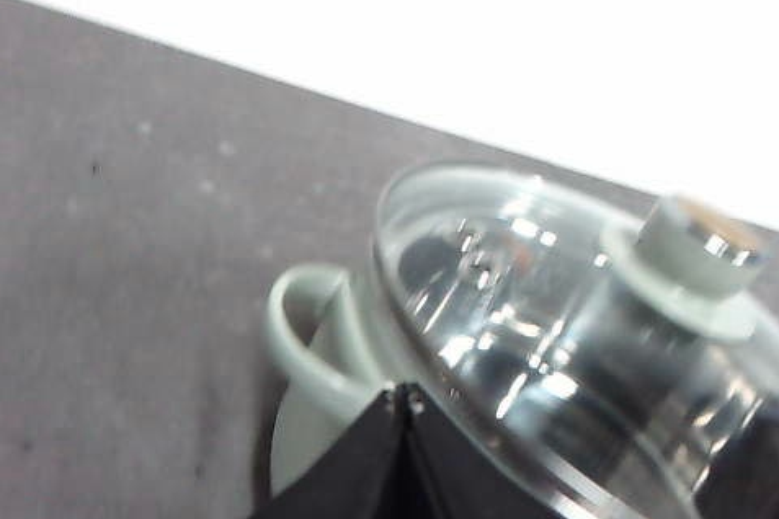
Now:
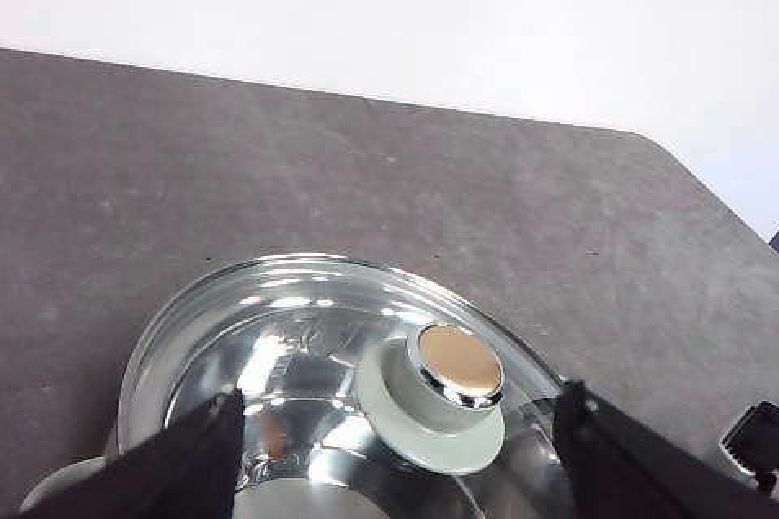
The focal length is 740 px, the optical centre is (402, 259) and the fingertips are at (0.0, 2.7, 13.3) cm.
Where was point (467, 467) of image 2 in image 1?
[725, 333]
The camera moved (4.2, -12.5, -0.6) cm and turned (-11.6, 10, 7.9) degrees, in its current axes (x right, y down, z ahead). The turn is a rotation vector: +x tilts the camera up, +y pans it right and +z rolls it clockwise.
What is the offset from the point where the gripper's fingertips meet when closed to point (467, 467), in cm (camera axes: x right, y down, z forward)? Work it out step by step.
Match in image 1: (725, 333)
Lens distortion: small
Without the rotation = (725, 333) rotated by (11.6, -10, -7.9) degrees = (579, 149)
Disparity in y = 149 - 467 = -318 px
Pixels from centre = 149 - 259 = -110 px
Depth = (focal length × move down - pixels from centre × move ahead) / disparity = (740 × (-12.5) - (-110) × (-0.6)) / (-318) = (-9250 - 66) / (-318) = -9316 / (-318) = 29.3 cm
Right of the camera = (x - centre x) × depth / focal length = (467 - 402) × 29.3 / 740 = 2.6 cm
Down from the camera = (y - centre y) × depth / focal length = (467 - 259) × 29.3 / 740 = 8.2 cm
From the fingertips = (right, down, depth) - fingertips = (2.6, 8.2, 29.3) - (0.0, 2.7, 13.3) = (2.6, 5.5, 16.0) cm
Between the fingers? no
